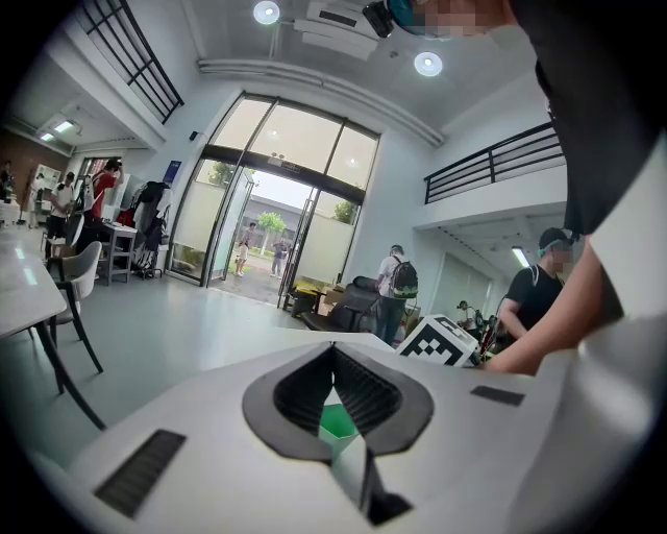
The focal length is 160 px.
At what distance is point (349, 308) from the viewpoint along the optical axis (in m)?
1.430

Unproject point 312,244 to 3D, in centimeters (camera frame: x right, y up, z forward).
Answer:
(-37.5, 40.4, 297.4)

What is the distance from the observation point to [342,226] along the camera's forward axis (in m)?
3.109

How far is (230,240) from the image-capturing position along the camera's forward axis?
10.009 ft

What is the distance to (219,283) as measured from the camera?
9.437 ft

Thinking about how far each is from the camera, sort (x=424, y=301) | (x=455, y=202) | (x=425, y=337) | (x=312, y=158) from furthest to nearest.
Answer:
(x=424, y=301)
(x=312, y=158)
(x=455, y=202)
(x=425, y=337)

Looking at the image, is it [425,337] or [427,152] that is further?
[427,152]

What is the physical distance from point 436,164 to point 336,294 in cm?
379.3

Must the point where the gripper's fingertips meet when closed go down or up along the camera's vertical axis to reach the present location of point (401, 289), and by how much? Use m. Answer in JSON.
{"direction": "down", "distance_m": 0.225}

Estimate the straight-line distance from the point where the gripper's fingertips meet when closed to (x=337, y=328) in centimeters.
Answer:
159.3

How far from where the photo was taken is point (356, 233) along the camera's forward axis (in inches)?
118.06

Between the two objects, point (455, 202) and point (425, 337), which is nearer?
point (425, 337)

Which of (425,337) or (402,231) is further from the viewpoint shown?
(402,231)

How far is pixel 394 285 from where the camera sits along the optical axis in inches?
69.75

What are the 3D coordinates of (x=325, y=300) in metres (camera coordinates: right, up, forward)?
(-0.094, -0.554, 2.414)

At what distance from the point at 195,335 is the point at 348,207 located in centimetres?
322.5

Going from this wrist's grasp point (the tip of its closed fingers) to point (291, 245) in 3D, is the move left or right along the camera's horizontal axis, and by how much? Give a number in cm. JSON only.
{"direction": "left", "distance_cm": 76.4}

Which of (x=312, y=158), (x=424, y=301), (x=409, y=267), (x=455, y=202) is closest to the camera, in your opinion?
(x=409, y=267)

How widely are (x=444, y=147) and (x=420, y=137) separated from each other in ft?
2.091

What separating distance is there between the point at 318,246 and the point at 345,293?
4.106 feet

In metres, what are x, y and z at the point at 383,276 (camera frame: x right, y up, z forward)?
(0.661, -0.146, 1.962)

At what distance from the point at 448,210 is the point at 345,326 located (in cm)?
259.0

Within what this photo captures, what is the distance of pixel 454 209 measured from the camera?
2.161 metres

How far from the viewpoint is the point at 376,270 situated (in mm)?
2995

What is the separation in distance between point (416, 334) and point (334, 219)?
3.073 meters

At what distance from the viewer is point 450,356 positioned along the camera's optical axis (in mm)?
124

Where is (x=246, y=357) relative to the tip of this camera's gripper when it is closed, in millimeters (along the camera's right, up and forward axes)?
(-249, -206, 265)
